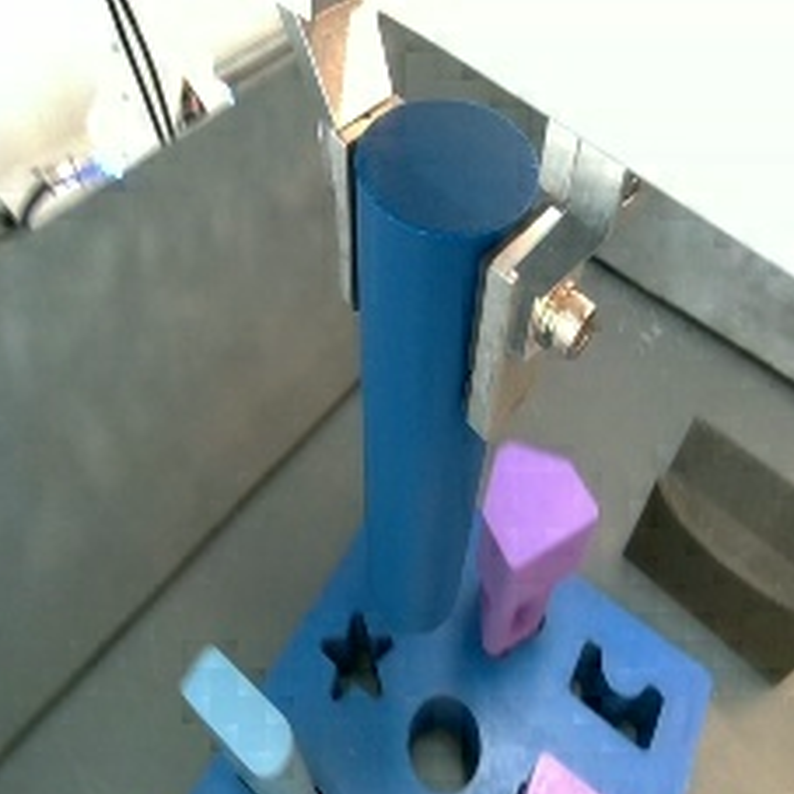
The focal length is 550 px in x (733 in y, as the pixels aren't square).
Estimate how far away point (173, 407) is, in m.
0.42
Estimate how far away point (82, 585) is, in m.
0.39
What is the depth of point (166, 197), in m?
0.42
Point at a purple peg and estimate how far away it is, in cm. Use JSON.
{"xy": [529, 547], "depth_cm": 26.1}
